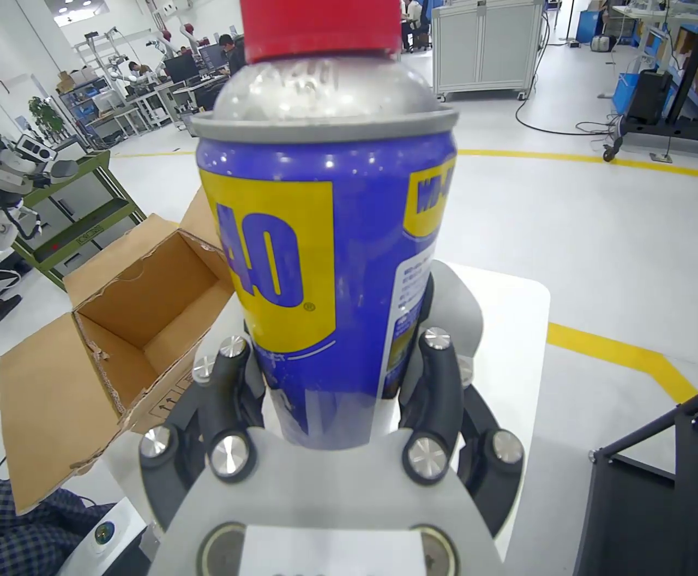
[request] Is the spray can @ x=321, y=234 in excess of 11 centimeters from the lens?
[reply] no
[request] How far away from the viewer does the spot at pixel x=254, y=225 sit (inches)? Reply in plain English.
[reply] The range from the camera to the spot at pixel x=254, y=225 is 2.2 inches.
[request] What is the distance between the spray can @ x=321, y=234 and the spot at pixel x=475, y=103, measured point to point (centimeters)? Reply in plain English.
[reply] The Euclidean distance from the spray can @ x=321, y=234 to the spot at pixel x=475, y=103 measures 356.7 centimeters.
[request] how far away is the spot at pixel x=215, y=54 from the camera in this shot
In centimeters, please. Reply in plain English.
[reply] The spot at pixel x=215, y=54 appears at a camera distance of 424.4 centimeters.
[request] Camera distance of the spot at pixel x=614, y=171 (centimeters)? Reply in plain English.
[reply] From where the picture was taken, the spot at pixel x=614, y=171 is about 147.9 centimeters away.
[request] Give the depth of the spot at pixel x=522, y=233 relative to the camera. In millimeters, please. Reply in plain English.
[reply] From the lens, the spot at pixel x=522, y=233 is about 1340 millimeters away.
